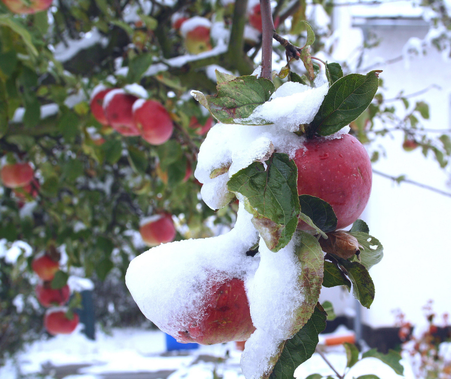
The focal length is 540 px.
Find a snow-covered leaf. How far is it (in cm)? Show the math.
Pixel: (270, 198)
Edge pixels: (261, 163), (280, 248)
Apparent size = √((280 − 261)² + (248 − 163)²) = 87 px
Actual size ≈ 6.5 cm
Distance = focal length × actual size / apparent size = 540 × 6.5 / 87 = 40.3 cm
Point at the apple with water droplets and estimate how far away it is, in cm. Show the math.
Pixel: (336, 175)
Edge pixels: (313, 137), (359, 215)
Apparent size = √((359 − 313)² + (215 − 137)²) = 91 px
Actual size ≈ 7.6 cm
Distance = focal length × actual size / apparent size = 540 × 7.6 / 91 = 45.1 cm
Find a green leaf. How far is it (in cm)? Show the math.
Pixel: (308, 275)
Edge pixels: (296, 332), (309, 234)
Apparent size = √((309 − 296)² + (332 − 234)²) = 99 px
Actual size ≈ 7.5 cm
Distance = focal length × actual size / apparent size = 540 × 7.5 / 99 = 40.9 cm
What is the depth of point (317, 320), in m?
0.44
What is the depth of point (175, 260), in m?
0.49
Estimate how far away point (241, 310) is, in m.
0.50
